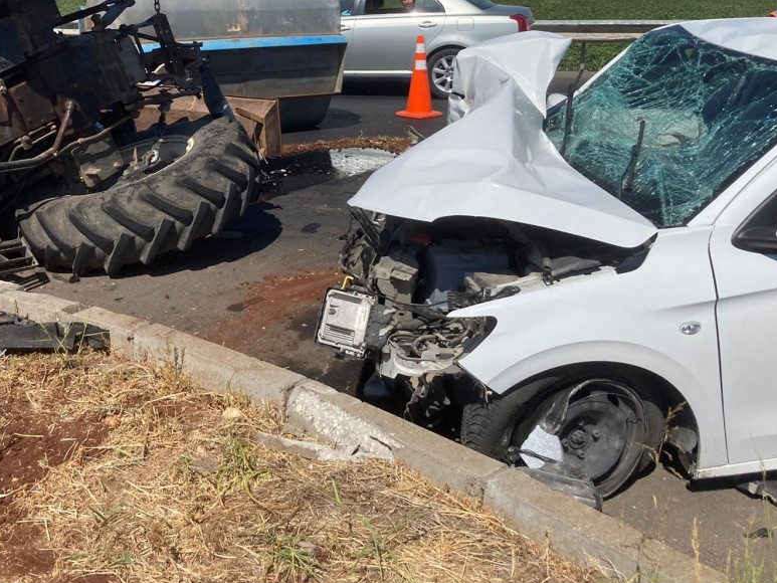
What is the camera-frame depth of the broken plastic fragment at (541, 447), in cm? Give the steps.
Edges: (519, 452), (564, 451)
Real size across the view ≈ 15.7 cm
Size in the image = √((564 - 519)² + (452 - 451)²) = 45 px
Focal length ≈ 890 px
Depth = focal length · real size / size in the image = 890 · 15.7 / 45 = 310.5 cm
